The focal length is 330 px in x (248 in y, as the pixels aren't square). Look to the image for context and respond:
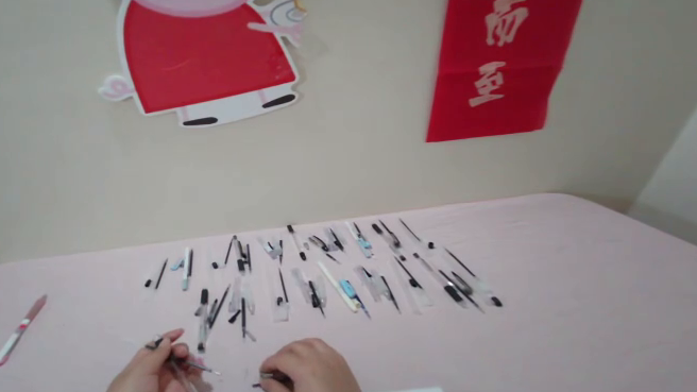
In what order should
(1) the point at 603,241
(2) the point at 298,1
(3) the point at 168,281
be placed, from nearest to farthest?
(2) the point at 298,1
(3) the point at 168,281
(1) the point at 603,241

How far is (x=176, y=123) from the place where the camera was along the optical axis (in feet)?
1.50

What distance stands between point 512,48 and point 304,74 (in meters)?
0.33

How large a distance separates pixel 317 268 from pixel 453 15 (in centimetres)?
55.0

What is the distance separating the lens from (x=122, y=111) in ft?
1.37

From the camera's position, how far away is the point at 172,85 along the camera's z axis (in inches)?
16.32

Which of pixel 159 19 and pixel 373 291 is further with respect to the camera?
pixel 373 291

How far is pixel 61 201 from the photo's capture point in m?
0.48

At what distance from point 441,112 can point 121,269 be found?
67.2 centimetres

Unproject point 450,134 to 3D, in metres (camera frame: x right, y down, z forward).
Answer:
(0.173, -0.151, 0.657)

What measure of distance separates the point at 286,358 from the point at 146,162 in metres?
0.41

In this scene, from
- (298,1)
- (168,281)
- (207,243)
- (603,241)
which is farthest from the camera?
(603,241)

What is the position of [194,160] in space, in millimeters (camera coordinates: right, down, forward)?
(-259, -77, 519)

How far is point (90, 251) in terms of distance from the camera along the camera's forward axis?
574 millimetres

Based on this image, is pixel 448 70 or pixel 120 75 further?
pixel 448 70

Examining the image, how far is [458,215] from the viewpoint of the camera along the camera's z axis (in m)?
0.75

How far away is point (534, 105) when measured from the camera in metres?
0.67

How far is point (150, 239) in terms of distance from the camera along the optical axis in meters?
0.60

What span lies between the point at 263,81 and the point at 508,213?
0.58 metres

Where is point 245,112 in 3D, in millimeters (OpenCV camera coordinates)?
(-160, -173, 488)

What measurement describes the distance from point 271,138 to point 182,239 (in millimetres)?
328

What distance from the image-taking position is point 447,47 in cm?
53.5
